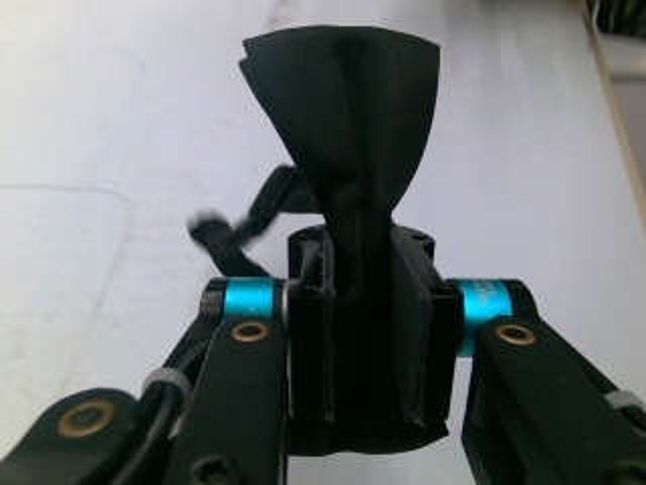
In the real scene, point (535, 263) and point (352, 443) are separated by 15.6 cm, point to point.
Judging by eye, point (271, 164) is 25.6 cm from the camera.
Looking through the camera, point (303, 324) is about 7.7 cm away.
Of point (352, 443) and point (65, 146), the one with the larger depth is point (65, 146).
From the viewpoint of this photo, point (83, 63) is 33.0 cm away.
The actual distance between point (271, 164) and point (83, 63) is close to 19.3 cm.
